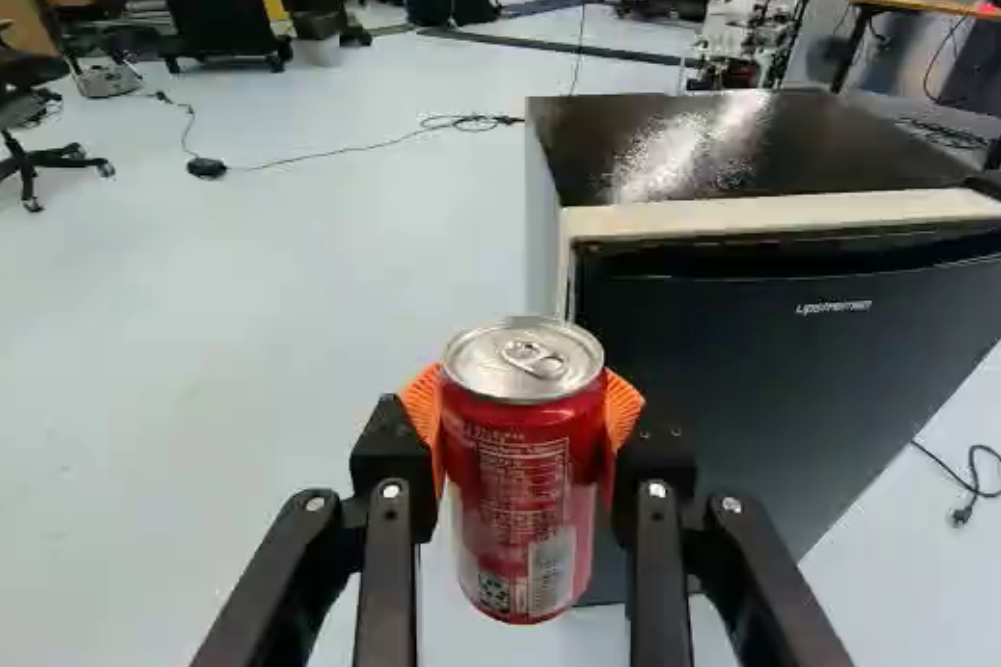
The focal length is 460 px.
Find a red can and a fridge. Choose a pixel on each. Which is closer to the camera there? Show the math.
Red can: pixel (525, 484), depth ≈ 14.6 cm
Fridge: pixel (799, 380), depth ≈ 47.7 cm
Comparison: 14.6 < 47.7
Closer: red can
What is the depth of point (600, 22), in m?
5.334
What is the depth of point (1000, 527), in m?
1.003
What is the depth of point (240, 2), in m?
3.405
